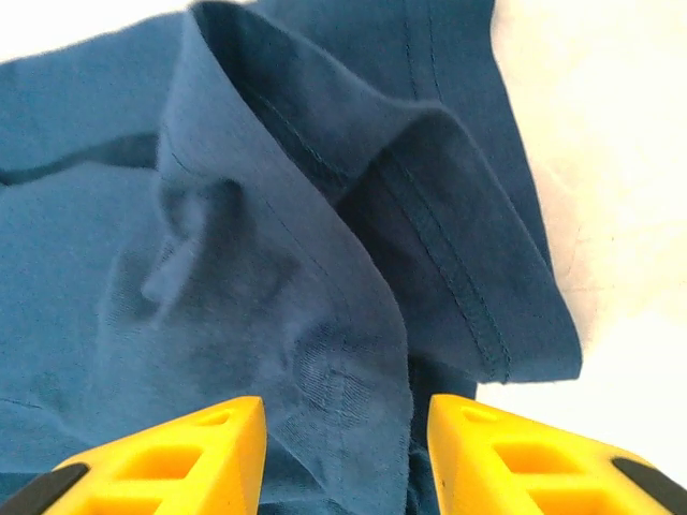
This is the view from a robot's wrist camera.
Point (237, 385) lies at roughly 13 centimeters from the camera.
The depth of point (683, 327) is 11 centimeters.
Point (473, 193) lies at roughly 11 centimeters from the camera.
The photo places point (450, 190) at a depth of 11 centimeters.
